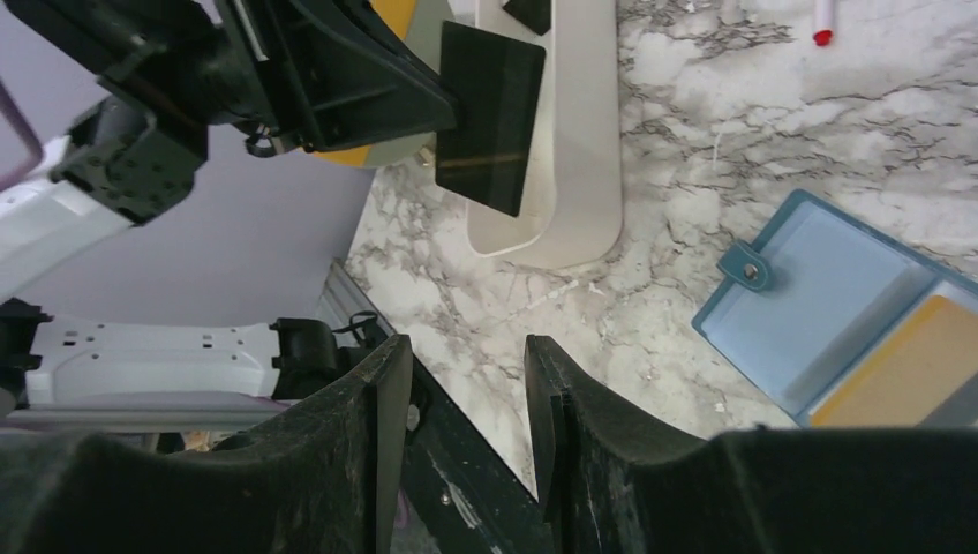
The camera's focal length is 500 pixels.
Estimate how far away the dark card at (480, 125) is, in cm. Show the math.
True size ≈ 7.9 cm
Edges: (469, 199), (495, 34)
Apparent size = √((495 − 469)² + (199 − 34)²) = 167 px
Depth = focal length × true size / apparent size = 500 × 7.9 / 167 = 23.7 cm
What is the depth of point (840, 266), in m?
0.256
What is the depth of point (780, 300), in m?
0.276
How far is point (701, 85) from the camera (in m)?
0.353
